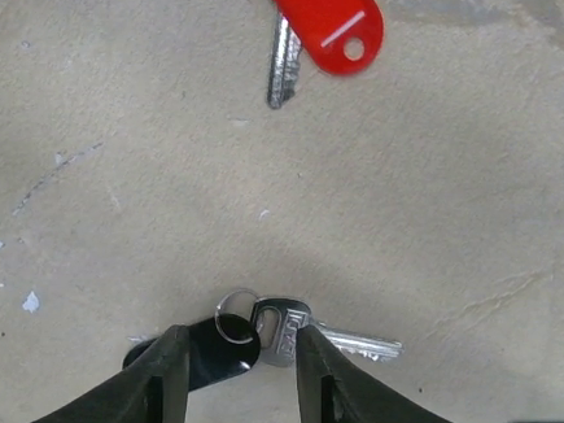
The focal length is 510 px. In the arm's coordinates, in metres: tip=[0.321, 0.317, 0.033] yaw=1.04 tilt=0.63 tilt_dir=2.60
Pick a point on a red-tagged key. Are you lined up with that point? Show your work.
Red-tagged key: at (328, 4)
Going straight down, the gripper lands at: (242, 318)
Gap right in the picture ≈ 0.024 m
Gap up in the picture ≈ 0.091 m
Picture right, in the arm's axes = (cos(yaw), sin(yaw)) = (cos(1.04), sin(1.04)) = (0.506, 0.862)
Picture up, in the arm's axes = (-sin(yaw), cos(yaw)) = (-0.862, 0.506)
Move = gap right × picture right + gap up × picture up = 0.024 × (0.506, 0.862) + 0.091 × (-0.862, 0.506) = (-0.066, 0.067) m
New position = tip + move = (0.321, 0.317) + (-0.066, 0.067) = (0.255, 0.384) m
Distance to move = √((-0.066)² + 0.067²) = 0.094 m
Lined up (within 0.02 m)? 0.094 ≥ 0.02, so no
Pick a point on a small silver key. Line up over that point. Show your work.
Small silver key: at (284, 69)
Going straight down, the gripper lands at: (242, 318)
Gap right in the picture ≈ 0.013 m
Gap up in the picture ≈ 0.075 m
Picture right, in the arm's axes = (cos(yaw), sin(yaw)) = (cos(1.04), sin(1.04)) = (0.506, 0.862)
Picture up, in the arm's axes = (-sin(yaw), cos(yaw)) = (-0.862, 0.506)
Move = gap right × picture right + gap up × picture up = 0.013 × (0.506, 0.862) + 0.075 × (-0.862, 0.506) = (-0.058, 0.049) m
New position = tip + move = (0.321, 0.317) + (-0.058, 0.049) = (0.263, 0.366) m
Distance to move = √((-0.058)² + 0.049²) = 0.076 m
Lined up to begin with (within 0.02 m)? 0.076 ≥ 0.02, so no
